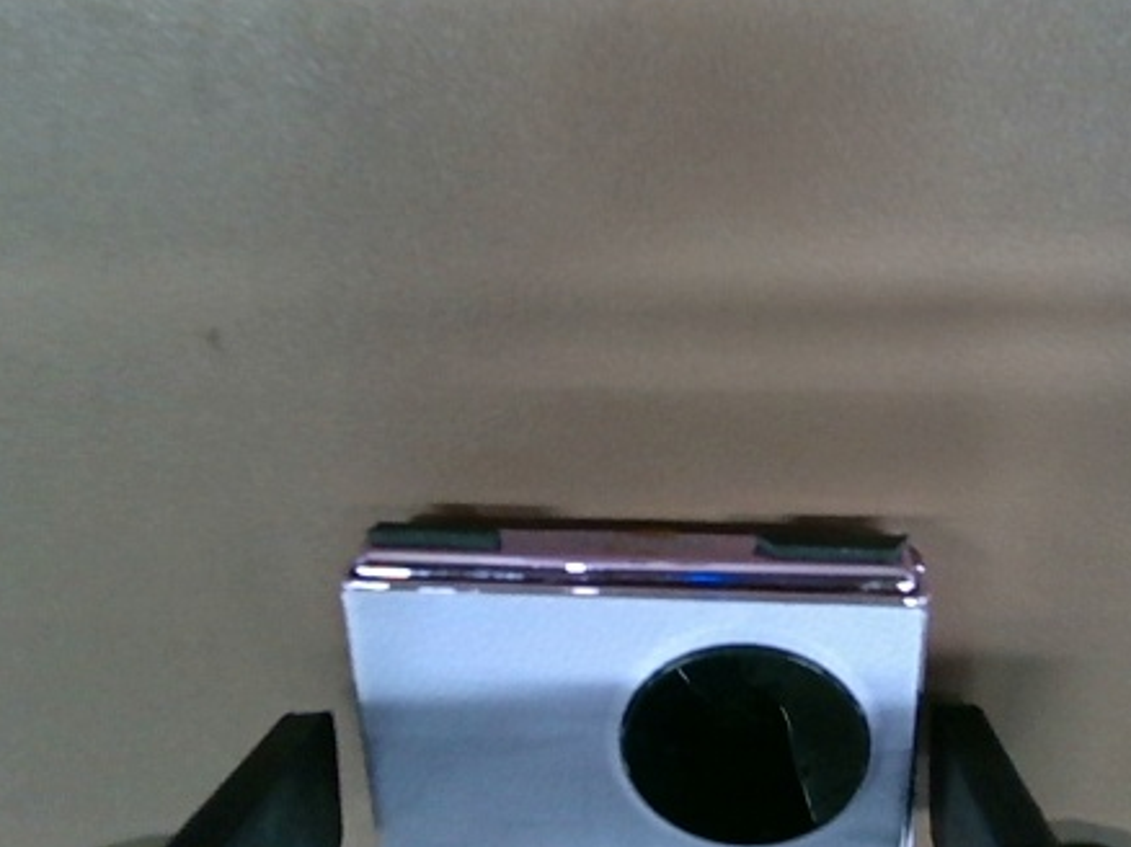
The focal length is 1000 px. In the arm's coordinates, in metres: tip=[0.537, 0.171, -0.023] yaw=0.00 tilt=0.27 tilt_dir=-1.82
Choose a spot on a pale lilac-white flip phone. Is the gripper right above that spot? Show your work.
Pale lilac-white flip phone: pixel (489, 726)
Spot straight below the gripper: (639, 727)
Gap right in the image ≈ -0.015 m
Gap up in the image ≈ 0.024 m
Image right, in the arm's axes = (cos(yaw), sin(yaw)) = (cos(0.00), sin(0.00)) = (1.000, 0.000)
Image up, in the arm's axes = (-sin(yaw), cos(yaw)) = (0.000, 1.000)
Move = gap right × image right + gap up × image up = -0.015 × (1.000, 0.000) + 0.024 × (0.000, 1.000) = (-0.015, 0.024) m
New position = tip + move = (0.537, 0.171) + (-0.015, 0.024) = (0.522, 0.195) m
Distance to move = √((-0.015)² + 0.024²) = 0.028 m
Lined up (within 0.02 m)? 0.028 ≥ 0.02, so no
